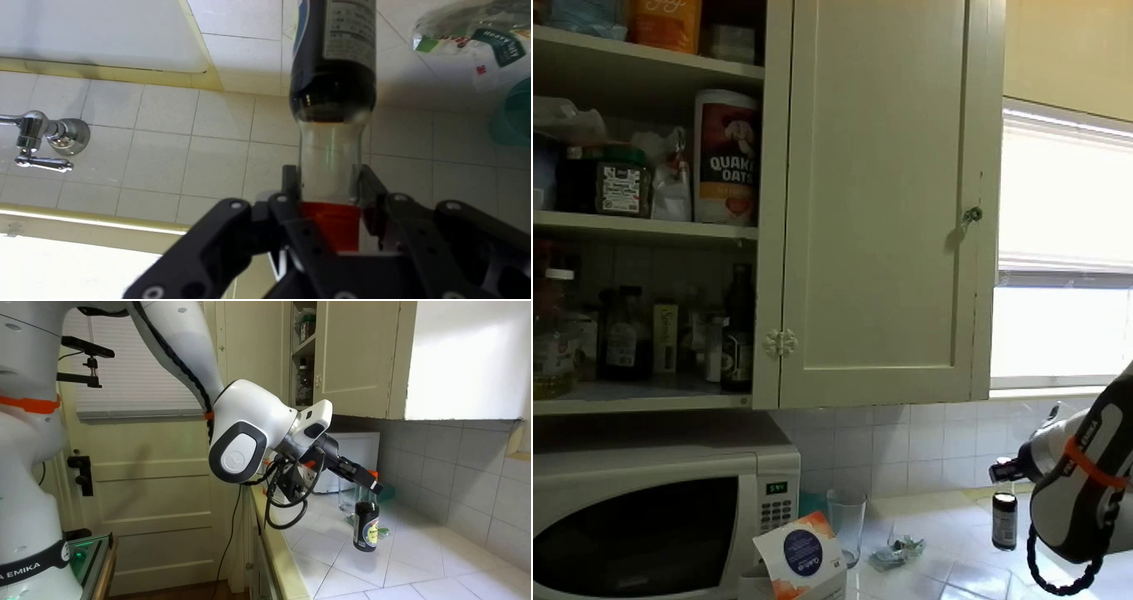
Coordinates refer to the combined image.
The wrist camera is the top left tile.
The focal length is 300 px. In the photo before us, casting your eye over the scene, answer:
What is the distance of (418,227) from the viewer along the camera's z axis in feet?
0.325

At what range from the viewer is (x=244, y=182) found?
0.532 metres

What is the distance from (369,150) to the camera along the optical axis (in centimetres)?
54.2

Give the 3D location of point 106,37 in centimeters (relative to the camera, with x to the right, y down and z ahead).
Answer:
(-26.6, -18.6, 50.1)

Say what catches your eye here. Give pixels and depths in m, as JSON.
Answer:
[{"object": "bottle", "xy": [331, 88], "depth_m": 0.151}]

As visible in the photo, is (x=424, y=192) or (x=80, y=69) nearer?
(x=424, y=192)

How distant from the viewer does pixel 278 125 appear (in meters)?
0.551

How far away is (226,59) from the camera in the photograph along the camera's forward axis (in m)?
0.458

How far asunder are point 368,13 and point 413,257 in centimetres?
13.0

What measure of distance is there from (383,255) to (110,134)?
56.9cm

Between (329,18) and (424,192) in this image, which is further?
(424,192)

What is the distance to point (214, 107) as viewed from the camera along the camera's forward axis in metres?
0.561

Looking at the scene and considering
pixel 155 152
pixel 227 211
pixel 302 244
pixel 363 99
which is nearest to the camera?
pixel 302 244

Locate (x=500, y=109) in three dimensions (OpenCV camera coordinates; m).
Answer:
(0.323, -0.057, 0.422)

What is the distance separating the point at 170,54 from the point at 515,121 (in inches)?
20.82

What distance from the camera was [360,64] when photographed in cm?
15.4

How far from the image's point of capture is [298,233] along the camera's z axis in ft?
0.313

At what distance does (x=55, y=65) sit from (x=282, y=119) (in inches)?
17.36
